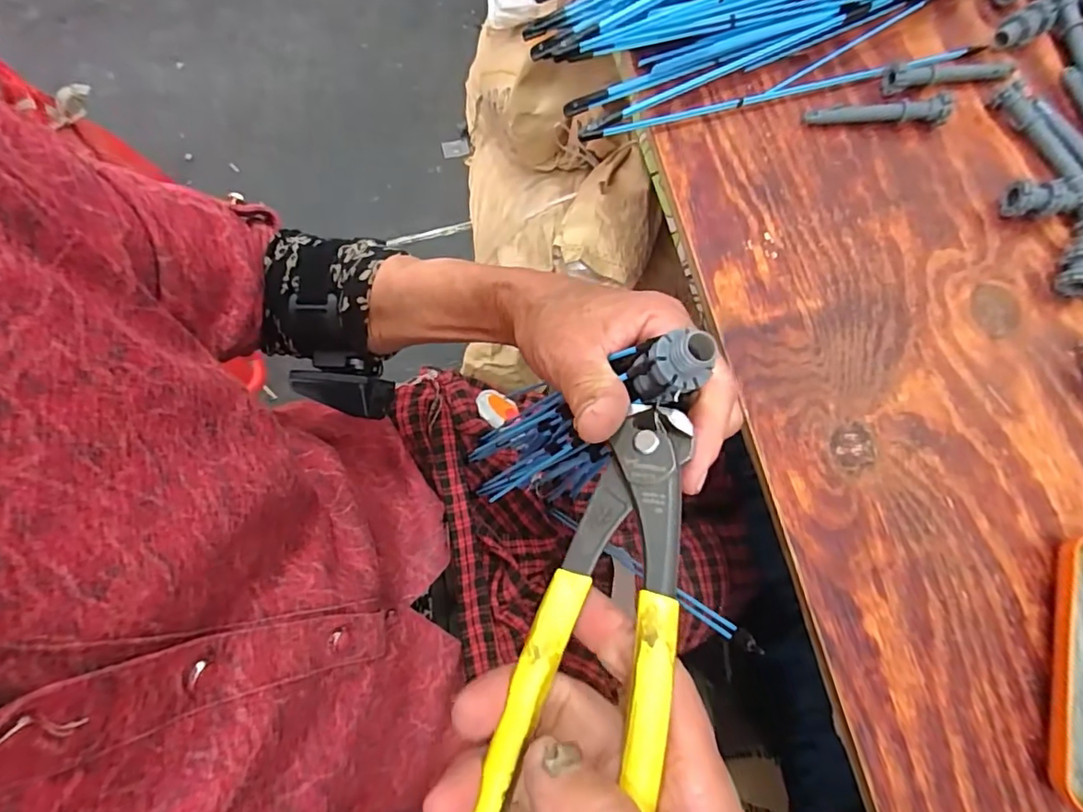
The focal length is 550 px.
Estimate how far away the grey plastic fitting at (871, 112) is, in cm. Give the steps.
Edges: (802, 122), (953, 103)
True size ≈ 10.7 cm
Apparent size = √((953 − 802)² + (122 − 103)²) = 152 px
Distance from the camera = focal length × true size ÷ apparent size = 550 × 10.7 ÷ 152 = 38.7 cm
